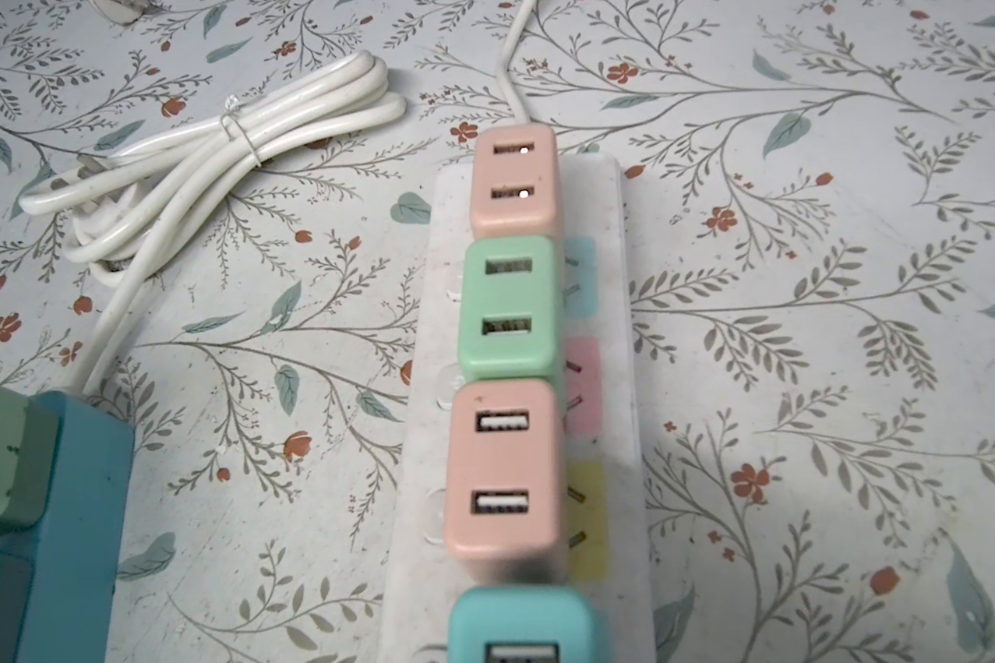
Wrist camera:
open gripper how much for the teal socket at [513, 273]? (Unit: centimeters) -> 2.6 cm
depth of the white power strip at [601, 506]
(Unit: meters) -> 0.157 m
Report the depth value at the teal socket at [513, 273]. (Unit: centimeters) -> 14.0 cm
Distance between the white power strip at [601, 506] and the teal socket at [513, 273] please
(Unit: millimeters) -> 69 mm
